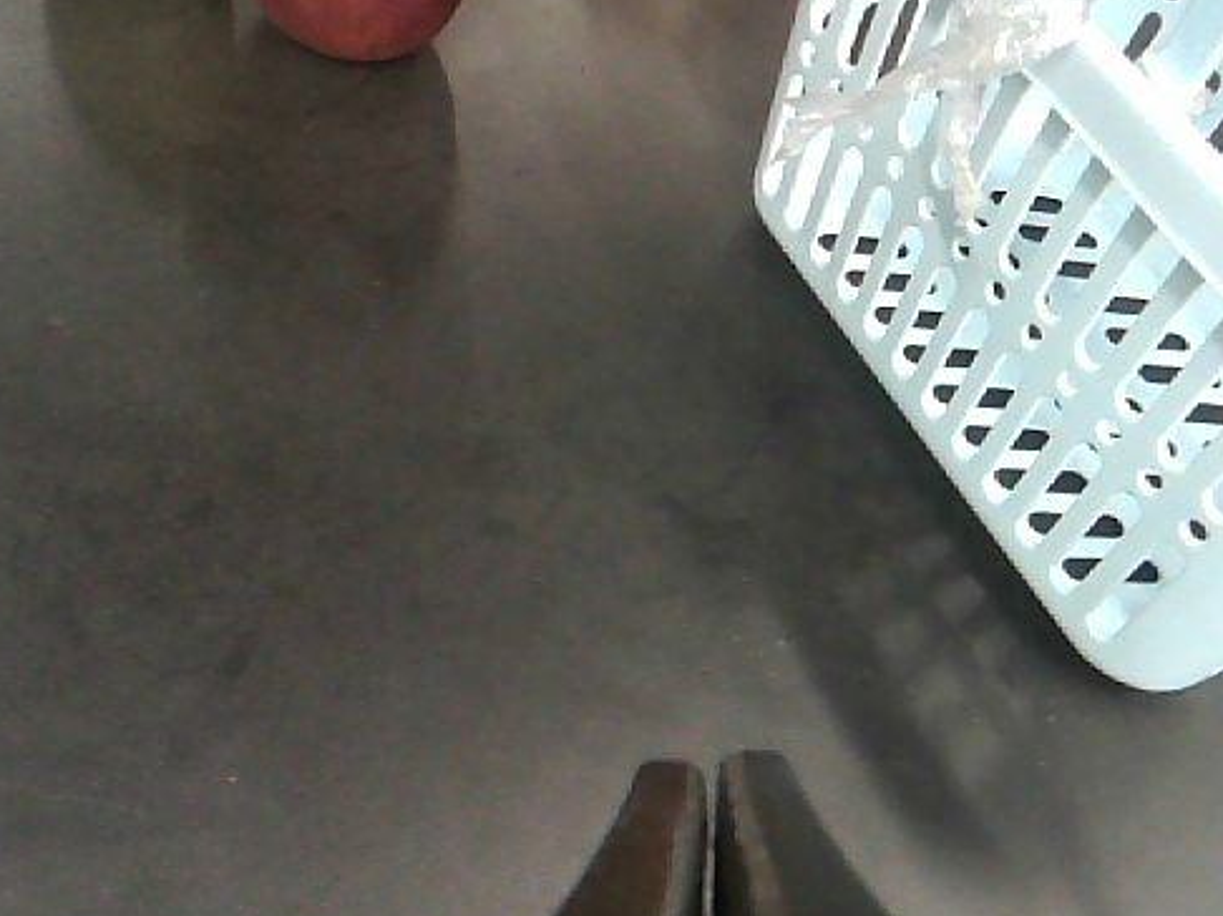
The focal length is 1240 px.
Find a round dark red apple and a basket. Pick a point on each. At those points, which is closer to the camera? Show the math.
Round dark red apple: at (381, 31), depth ≈ 40.5 cm
Basket: at (1221, 363), depth ≈ 25.8 cm
Comparison: 25.8 < 40.5
Closer: basket
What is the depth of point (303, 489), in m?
0.333
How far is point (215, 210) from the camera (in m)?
0.378
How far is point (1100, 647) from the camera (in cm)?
34.9
